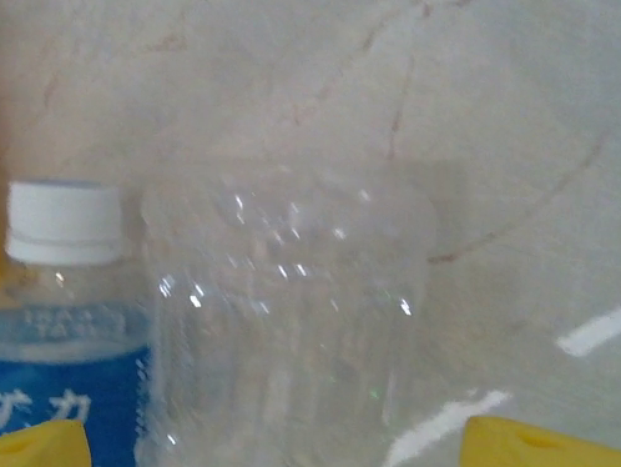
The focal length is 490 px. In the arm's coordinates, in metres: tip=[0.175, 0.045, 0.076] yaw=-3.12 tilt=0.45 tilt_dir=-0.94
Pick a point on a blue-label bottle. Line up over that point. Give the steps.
Blue-label bottle: at (46, 395)
Spot straight below the gripper: (328, 348)
Gap right in the image ≈ -0.059 m
Gap up in the image ≈ 0.000 m
Image right, in the arm's axes = (cos(yaw), sin(yaw)) = (cos(-3.12), sin(-3.12)) = (-1.000, -0.022)
Image up, in the arm's axes = (-sin(yaw), cos(yaw)) = (0.022, -1.000)
Move = gap right * image right + gap up * image up = -0.059 * (-1.000, -0.022) + 0.000 * (0.022, -1.000) = (0.059, 0.001) m
New position = tip + move = (0.175, 0.045) + (0.059, 0.001) = (0.234, 0.046) m
Length of the move = sqrt(0.059^2 + 0.001^2) = 0.059 m
Lined up before the move (within 0.02 m)? 0.059 >= 0.02, so no
